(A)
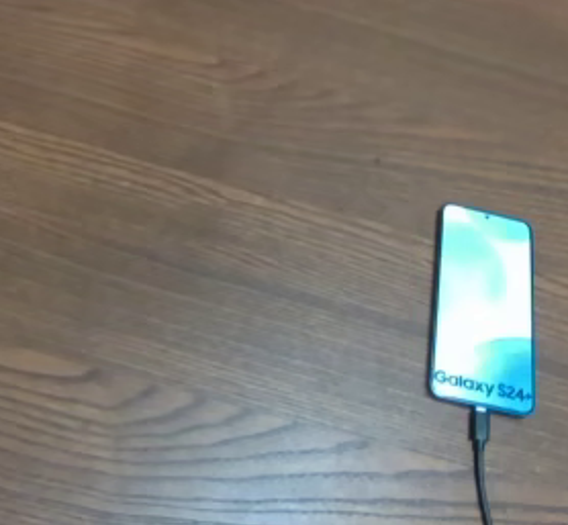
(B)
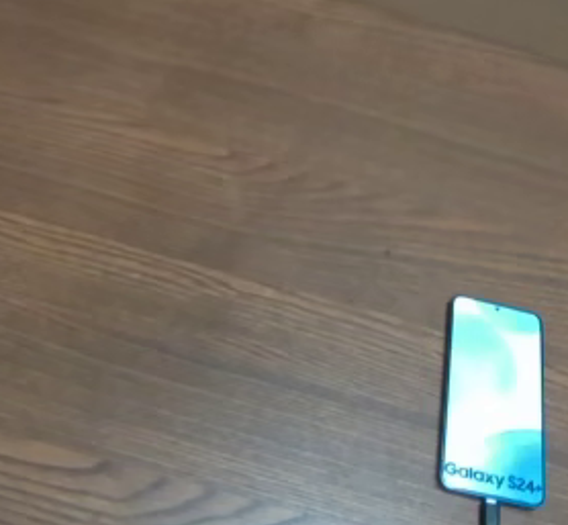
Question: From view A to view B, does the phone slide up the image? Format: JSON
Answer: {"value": "no"}

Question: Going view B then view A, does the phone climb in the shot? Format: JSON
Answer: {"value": "yes"}

